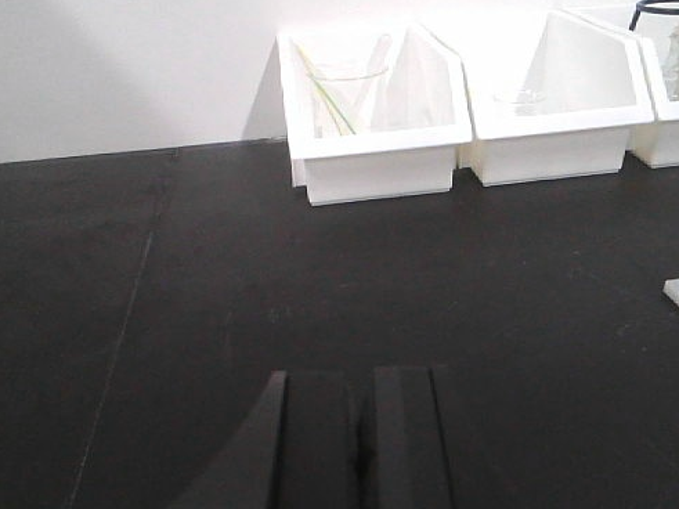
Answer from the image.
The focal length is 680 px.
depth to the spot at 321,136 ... 24.9 in.
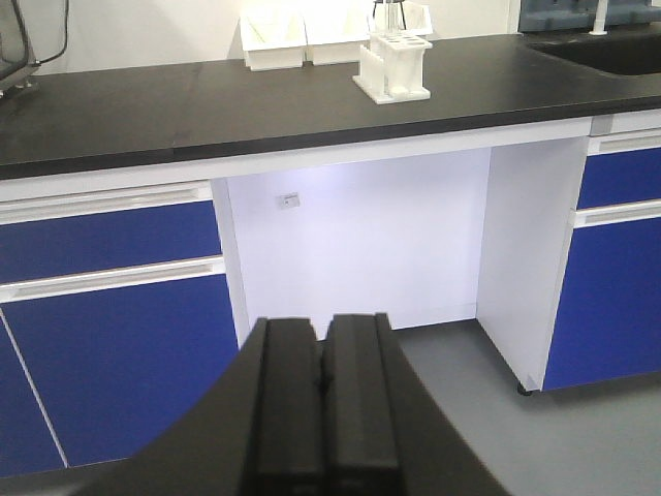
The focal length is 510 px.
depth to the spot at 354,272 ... 55.2 in.
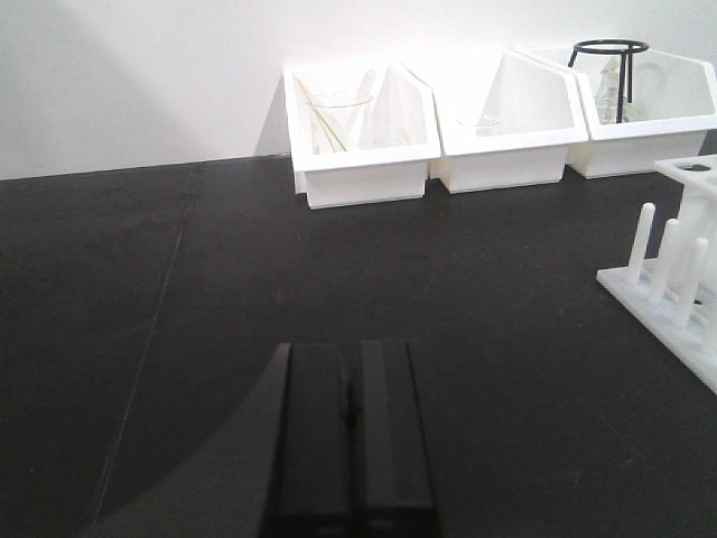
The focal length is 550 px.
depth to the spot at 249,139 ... 30.9 in.
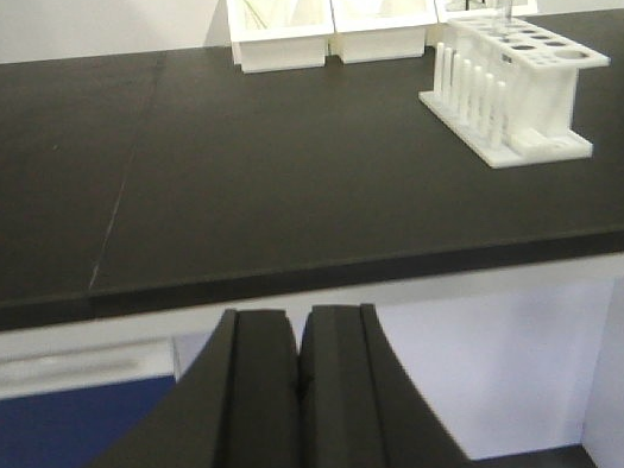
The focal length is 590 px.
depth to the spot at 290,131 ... 27.0 in.
